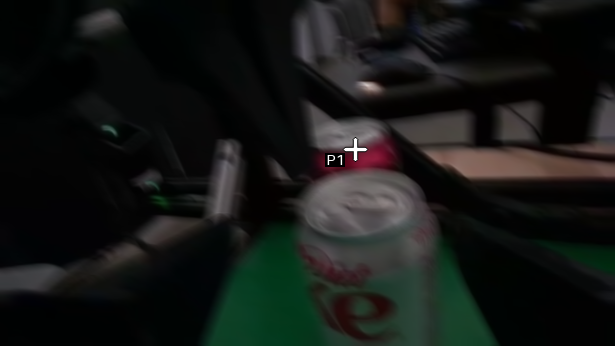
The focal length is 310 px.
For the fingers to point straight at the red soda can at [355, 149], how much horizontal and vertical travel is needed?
right by 0.018 meters; up by 0.001 meters
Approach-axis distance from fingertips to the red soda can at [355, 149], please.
about 0.093 meters
